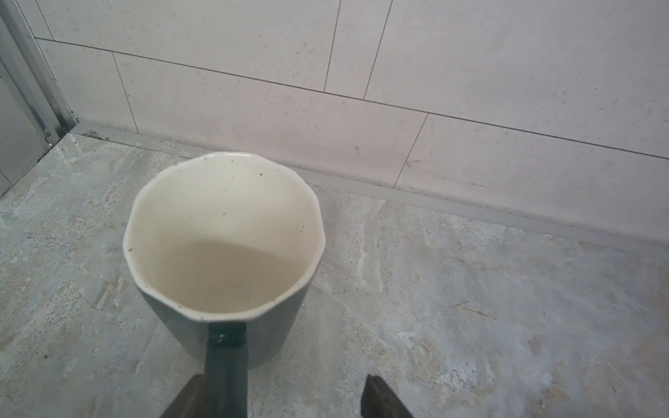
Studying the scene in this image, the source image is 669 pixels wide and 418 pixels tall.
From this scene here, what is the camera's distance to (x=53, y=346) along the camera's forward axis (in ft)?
0.550

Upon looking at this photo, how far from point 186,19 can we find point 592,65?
32.4cm

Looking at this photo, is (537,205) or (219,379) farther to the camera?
(537,205)

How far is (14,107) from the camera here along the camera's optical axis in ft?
0.876

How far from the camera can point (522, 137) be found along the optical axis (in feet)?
1.013

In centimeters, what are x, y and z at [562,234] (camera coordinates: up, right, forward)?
(-2.4, 22.0, 33.6)

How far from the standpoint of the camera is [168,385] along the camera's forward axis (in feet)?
0.567

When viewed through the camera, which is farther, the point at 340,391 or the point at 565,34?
the point at 565,34

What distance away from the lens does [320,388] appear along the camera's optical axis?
0.638ft

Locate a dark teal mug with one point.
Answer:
(224, 238)

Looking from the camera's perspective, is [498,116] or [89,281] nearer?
[89,281]

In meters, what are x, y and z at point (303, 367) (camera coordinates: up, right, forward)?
(-0.101, -0.022, 0.200)

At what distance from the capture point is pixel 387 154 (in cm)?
33.1

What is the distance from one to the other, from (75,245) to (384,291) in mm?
254

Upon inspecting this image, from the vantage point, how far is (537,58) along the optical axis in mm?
262

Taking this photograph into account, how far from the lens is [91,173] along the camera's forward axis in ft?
0.841

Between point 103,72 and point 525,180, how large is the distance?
449 mm

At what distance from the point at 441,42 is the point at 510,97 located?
0.256 feet
